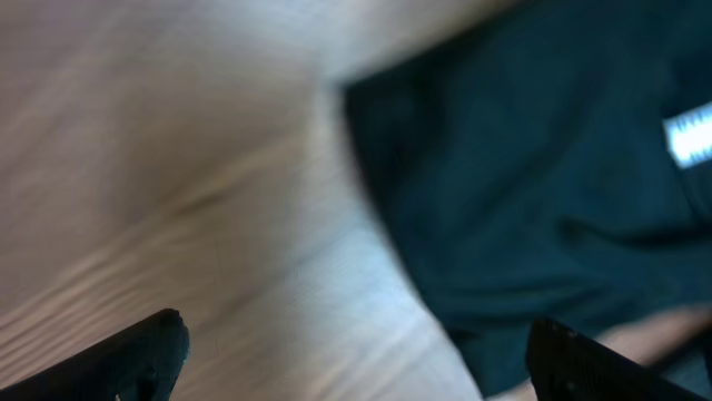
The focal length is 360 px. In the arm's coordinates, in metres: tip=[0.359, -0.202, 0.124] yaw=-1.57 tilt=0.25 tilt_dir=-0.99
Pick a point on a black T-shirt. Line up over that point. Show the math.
Black T-shirt: pixel (545, 209)
Going straight down, the gripper lands at: (310, 188)
Offset right in the picture ≈ 0.163 m
Offset up in the picture ≈ -0.023 m
Picture right, in the arm's axes = (cos(yaw), sin(yaw)) = (cos(-1.57), sin(-1.57)) = (0.001, -1.000)
Picture up, in the arm's axes = (-sin(yaw), cos(yaw)) = (1.000, 0.001)
Move = offset right * picture right + offset up * picture up = 0.163 * (0.001, -1.000) + (-0.023) * (1.000, 0.001) = (-0.023, -0.163) m
Target = tip + move = (0.359, -0.202) + (-0.023, -0.163) = (0.336, -0.365) m
Length of the move = sqrt((-0.023)^2 + (-0.163)^2) = 0.165 m
Lined up to begin with (within 0.02 m)? 0.165 >= 0.02, so no
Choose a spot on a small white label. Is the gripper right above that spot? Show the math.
Small white label: pixel (688, 127)
Going straight down, the gripper lands at: (310, 188)
Offset right in the picture ≈ 0.264 m
Offset up in the picture ≈ 0.033 m
Picture right, in the arm's axes = (cos(yaw), sin(yaw)) = (cos(-1.57), sin(-1.57)) = (0.001, -1.000)
Picture up, in the arm's axes = (-sin(yaw), cos(yaw)) = (1.000, 0.001)
Move = offset right * picture right + offset up * picture up = 0.264 * (0.001, -1.000) + 0.033 * (1.000, 0.001) = (0.033, -0.264) m
Target = tip + move = (0.359, -0.202) + (0.033, -0.264) = (0.392, -0.466) m
Length of the move = sqrt(0.033^2 + (-0.264)^2) = 0.266 m
Lined up (within 0.02 m)? 0.266 >= 0.02, so no
